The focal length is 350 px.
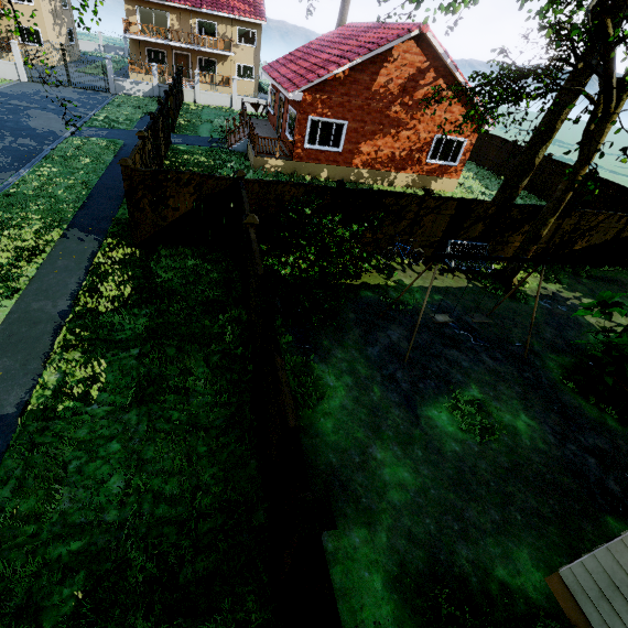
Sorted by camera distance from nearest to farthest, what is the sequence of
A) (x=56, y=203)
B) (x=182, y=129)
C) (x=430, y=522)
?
(x=430, y=522) → (x=56, y=203) → (x=182, y=129)

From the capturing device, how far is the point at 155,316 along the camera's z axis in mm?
8350

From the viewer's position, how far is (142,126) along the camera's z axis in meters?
22.1

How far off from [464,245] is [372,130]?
28.7 ft

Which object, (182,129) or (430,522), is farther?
(182,129)

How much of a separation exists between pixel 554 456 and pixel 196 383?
7344mm

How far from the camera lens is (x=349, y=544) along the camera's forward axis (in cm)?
508

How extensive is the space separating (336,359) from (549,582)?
504 cm

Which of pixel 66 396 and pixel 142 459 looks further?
pixel 66 396

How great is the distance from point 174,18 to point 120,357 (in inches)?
1642

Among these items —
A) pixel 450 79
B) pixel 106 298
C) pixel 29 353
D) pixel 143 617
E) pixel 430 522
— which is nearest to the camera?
pixel 143 617

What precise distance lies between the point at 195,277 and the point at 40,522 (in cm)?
637

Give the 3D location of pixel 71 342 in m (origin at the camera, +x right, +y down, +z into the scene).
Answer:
(-5.20, 0.61, 7.33)

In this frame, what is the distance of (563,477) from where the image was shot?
685cm

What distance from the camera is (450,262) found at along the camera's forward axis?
44.6 feet

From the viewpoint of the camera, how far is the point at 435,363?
8816 mm

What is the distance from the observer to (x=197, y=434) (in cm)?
601

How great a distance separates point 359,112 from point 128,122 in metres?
14.7

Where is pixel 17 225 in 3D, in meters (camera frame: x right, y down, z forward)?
(-9.26, -2.75, 10.70)

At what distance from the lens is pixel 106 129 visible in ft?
66.8

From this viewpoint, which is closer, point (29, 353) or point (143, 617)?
point (143, 617)

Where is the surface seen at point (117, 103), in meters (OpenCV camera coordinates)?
(-14.73, -15.72, 26.17)

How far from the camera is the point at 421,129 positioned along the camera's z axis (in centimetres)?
1889
